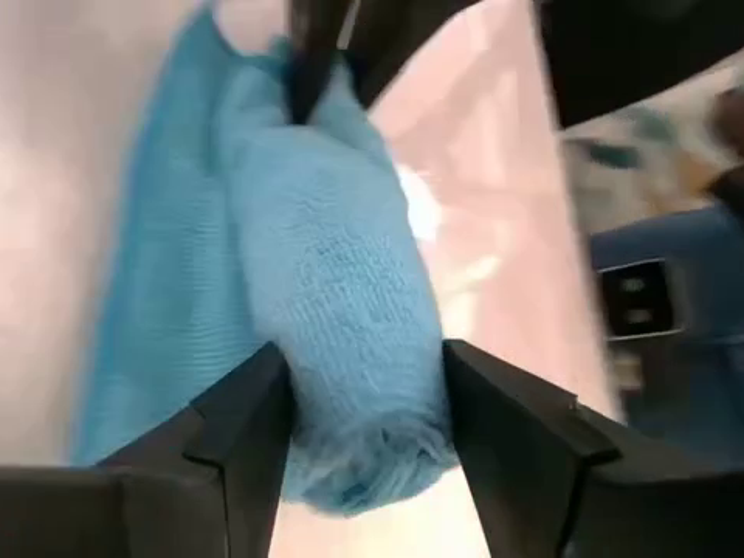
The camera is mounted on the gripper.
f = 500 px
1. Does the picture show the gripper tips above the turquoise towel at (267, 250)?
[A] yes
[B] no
B
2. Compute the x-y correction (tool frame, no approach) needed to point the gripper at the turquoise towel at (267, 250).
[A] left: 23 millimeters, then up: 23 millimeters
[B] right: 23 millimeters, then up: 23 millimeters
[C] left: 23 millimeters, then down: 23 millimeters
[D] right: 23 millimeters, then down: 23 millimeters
A
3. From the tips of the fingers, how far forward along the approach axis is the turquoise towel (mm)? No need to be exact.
15 millimeters
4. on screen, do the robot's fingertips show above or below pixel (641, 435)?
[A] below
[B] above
B
